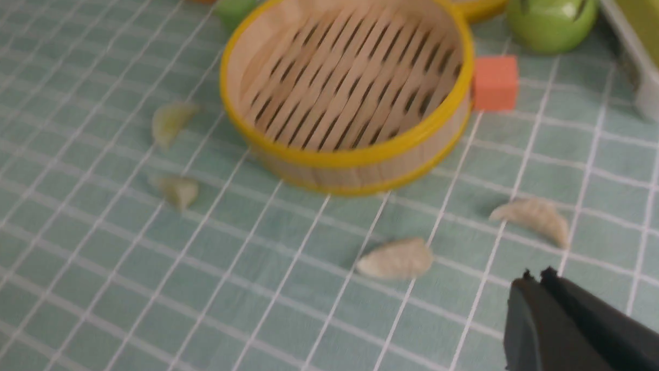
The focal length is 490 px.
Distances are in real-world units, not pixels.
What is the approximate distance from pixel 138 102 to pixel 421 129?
1.077ft

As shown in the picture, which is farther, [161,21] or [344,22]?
[161,21]

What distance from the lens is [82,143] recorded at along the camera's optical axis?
1.735ft

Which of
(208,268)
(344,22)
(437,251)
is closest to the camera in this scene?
(437,251)

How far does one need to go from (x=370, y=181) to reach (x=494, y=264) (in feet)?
0.389

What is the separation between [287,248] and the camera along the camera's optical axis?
0.416 meters

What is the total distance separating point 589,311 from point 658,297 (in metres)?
0.314

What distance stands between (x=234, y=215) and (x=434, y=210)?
0.581 ft

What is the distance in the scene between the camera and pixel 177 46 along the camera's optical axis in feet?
1.904

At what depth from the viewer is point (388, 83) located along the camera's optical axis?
45.6cm

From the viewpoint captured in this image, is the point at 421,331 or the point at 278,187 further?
the point at 278,187

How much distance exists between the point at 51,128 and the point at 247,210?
26.8cm

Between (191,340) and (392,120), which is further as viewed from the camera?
(392,120)

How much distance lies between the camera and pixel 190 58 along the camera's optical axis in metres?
0.566

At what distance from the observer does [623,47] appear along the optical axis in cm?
40.3

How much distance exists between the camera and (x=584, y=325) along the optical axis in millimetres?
88

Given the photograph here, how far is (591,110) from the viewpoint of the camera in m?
0.426

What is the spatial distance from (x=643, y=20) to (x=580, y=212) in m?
0.156

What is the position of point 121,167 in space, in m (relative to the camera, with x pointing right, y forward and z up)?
(-0.208, 0.500, 0.018)

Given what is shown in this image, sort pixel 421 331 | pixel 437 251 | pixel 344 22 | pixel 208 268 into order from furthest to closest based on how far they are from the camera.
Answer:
1. pixel 344 22
2. pixel 208 268
3. pixel 437 251
4. pixel 421 331

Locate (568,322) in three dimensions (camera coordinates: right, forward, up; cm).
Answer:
(4.4, 8.9, -2.5)

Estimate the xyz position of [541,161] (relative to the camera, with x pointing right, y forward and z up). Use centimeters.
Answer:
(17.9, 41.1, 2.1)

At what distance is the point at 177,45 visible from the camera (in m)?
0.580
